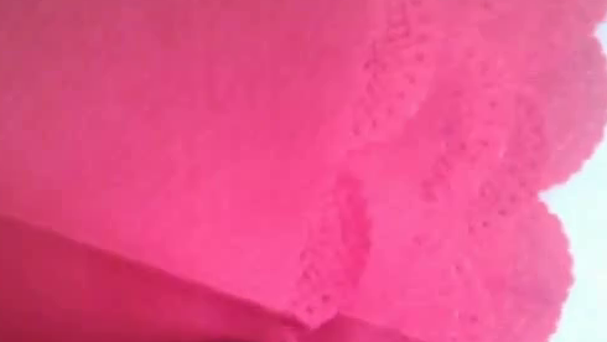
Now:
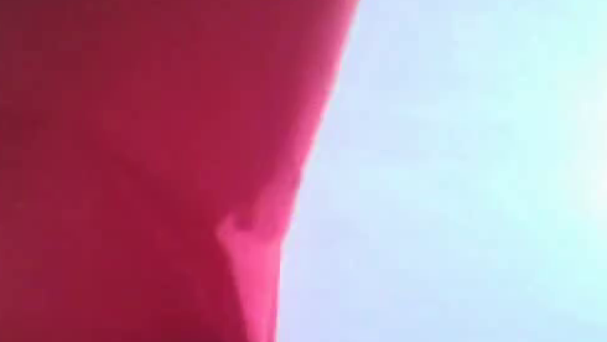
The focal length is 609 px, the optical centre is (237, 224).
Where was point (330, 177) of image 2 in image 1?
out of view
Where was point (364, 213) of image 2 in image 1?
out of view
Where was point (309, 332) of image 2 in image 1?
out of view
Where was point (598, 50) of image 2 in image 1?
out of view
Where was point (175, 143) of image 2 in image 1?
out of view
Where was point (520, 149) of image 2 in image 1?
out of view
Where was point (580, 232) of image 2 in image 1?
out of view
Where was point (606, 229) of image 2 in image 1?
out of view
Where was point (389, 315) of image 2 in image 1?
out of view
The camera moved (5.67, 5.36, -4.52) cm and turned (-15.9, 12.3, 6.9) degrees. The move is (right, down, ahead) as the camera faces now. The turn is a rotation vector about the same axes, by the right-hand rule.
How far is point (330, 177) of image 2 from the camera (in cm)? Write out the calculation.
Match in image 1: out of view, so can't triangulate
Depth: about 19.4 cm
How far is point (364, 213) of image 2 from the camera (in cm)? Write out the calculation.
Match in image 1: out of view, so can't triangulate
Depth: about 19.8 cm
